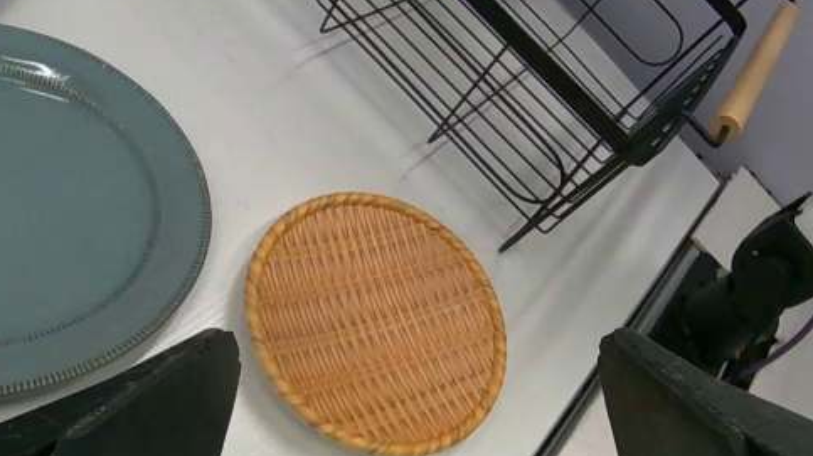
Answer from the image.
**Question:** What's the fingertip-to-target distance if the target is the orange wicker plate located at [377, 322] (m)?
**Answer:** About 0.274m

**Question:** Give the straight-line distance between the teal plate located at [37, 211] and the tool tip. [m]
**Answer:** About 0.290m

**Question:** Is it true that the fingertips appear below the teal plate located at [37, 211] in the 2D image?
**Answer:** Yes

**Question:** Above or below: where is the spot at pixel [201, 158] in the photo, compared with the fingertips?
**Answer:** Above

